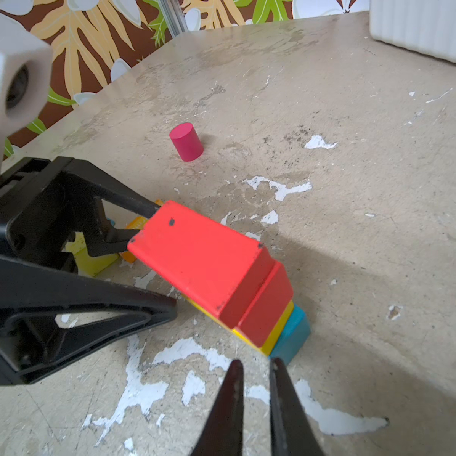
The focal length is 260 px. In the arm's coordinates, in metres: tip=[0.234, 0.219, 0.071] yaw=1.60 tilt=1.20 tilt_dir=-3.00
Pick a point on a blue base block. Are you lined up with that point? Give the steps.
Blue base block: at (296, 331)
Where the gripper would land, going straight down: (283, 404)
Error right in the picture: about 0.014 m
Error up in the picture: about 0.027 m
Picture right, in the arm's axes = (cos(yaw), sin(yaw)) = (cos(1.60), sin(1.60)) = (-0.029, 1.000)
Picture up, in the arm's axes = (-sin(yaw), cos(yaw)) = (-1.000, -0.029)
Move = error right * picture right + error up * picture up = 0.014 * (-0.029, 1.000) + 0.027 * (-1.000, -0.029) = (-0.027, 0.013) m
Target = tip + move = (0.234, 0.219) + (-0.027, 0.013) = (0.207, 0.232) m
Length of the move = sqrt((-0.027)^2 + 0.013^2) = 0.030 m
Lined up (within 0.02 m)? 0.030 >= 0.02, so no
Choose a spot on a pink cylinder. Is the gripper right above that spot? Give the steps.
Pink cylinder: at (184, 137)
Where the gripper would land, going straight down: (283, 404)
Error right in the picture: about -0.086 m
Error up in the picture: about 0.236 m
Picture right, in the arm's axes = (cos(yaw), sin(yaw)) = (cos(1.60), sin(1.60)) = (-0.029, 1.000)
Picture up, in the arm's axes = (-sin(yaw), cos(yaw)) = (-1.000, -0.029)
Move = error right * picture right + error up * picture up = -0.086 * (-0.029, 1.000) + 0.236 * (-1.000, -0.029) = (-0.234, -0.093) m
Target = tip + move = (0.234, 0.219) + (-0.234, -0.093) = (0.000, 0.126) m
Length of the move = sqrt((-0.234)^2 + (-0.093)^2) = 0.252 m
Lined up (within 0.02 m)? 0.252 >= 0.02, so no
